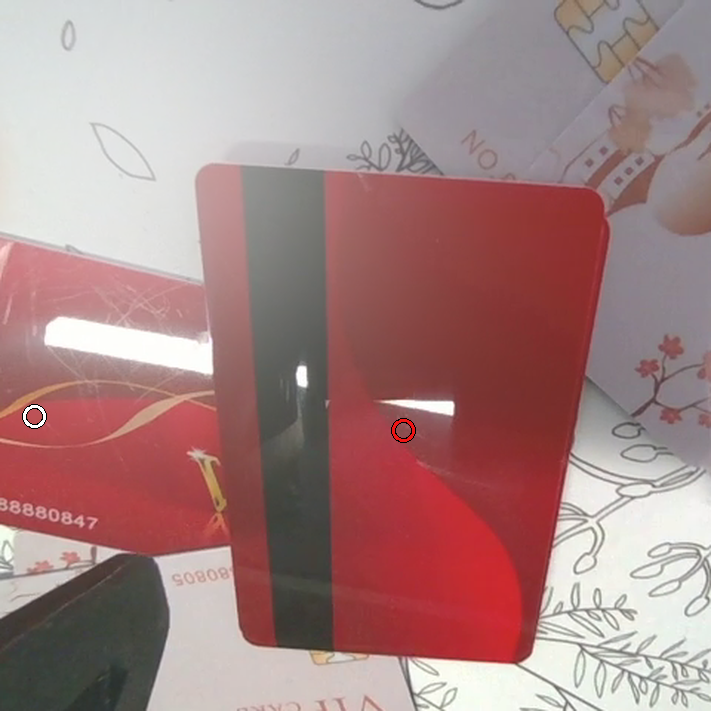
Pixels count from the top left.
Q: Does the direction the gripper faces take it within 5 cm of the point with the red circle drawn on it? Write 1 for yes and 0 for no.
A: 1
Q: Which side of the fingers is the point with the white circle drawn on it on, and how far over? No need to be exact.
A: left: 7 cm
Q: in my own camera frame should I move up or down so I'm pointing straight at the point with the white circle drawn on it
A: up
